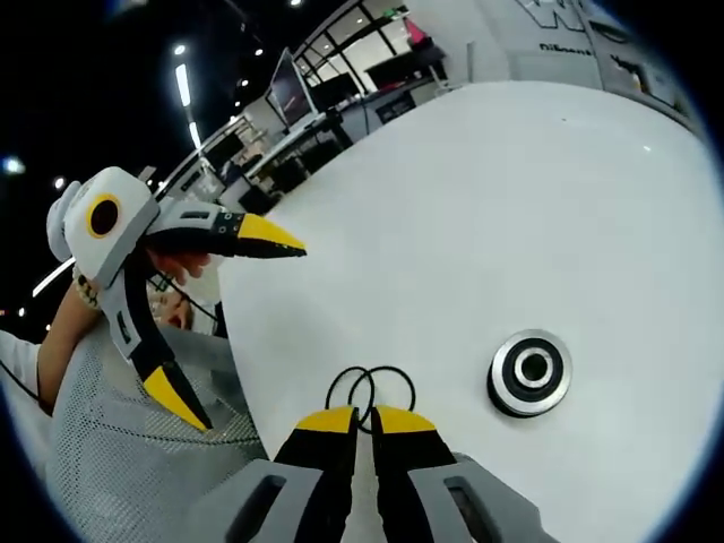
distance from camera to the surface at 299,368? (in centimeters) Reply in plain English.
In this image, the depth of the surface at 299,368 is roughly 18 cm.
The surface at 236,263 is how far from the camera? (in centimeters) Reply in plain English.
The surface at 236,263 lies at roughly 40 cm from the camera.
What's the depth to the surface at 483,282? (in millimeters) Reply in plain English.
Measured from the camera, the surface at 483,282 is 147 mm away.
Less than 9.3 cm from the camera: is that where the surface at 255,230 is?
no
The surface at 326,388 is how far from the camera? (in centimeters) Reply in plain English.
From where the picture was taken, the surface at 326,388 is about 15 cm away.
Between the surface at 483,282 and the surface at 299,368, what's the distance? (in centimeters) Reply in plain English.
A straight line from the surface at 483,282 to the surface at 299,368 would be 15 cm long.
